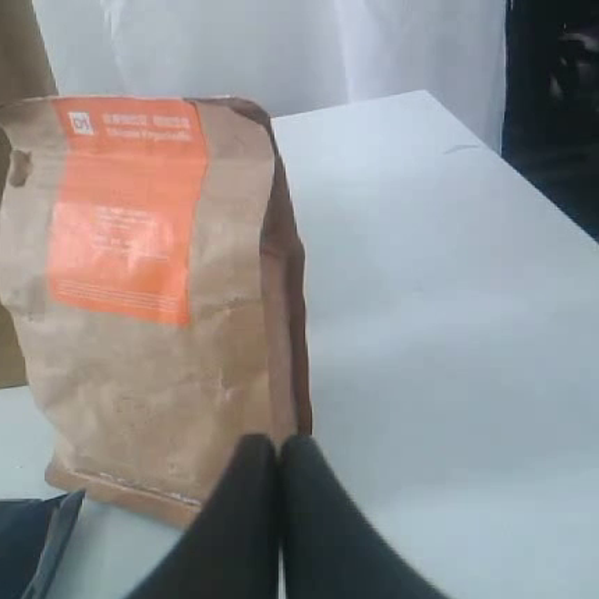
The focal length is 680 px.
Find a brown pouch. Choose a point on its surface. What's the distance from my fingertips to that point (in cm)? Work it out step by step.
Where the fingertips would meet: at (273, 497), depth ~ 12.0 cm
Brown pouch: at (151, 257), depth ~ 26.6 cm
Ahead = object depth - fingertip depth = 26.6 - 12.0 = 14.6 cm
Right of the fingertips ~ -4.6 cm
Down from the fingertips ~ -5.2 cm
Distance = sqrt(ahead**2 + right**2 + down**2) = sqrt(14.6**2 + (-4.6)**2 + (-5.2)**2) = 16.2 cm
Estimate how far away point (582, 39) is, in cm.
223.9
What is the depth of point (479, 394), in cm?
36.0
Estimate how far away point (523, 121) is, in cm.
206.9
